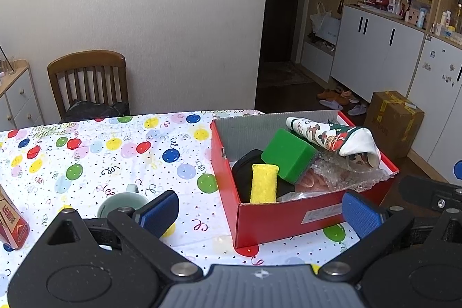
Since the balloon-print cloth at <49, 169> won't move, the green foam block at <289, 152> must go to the left in the image to meet it.
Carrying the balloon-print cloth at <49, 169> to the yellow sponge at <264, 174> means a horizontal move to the right in the frame.
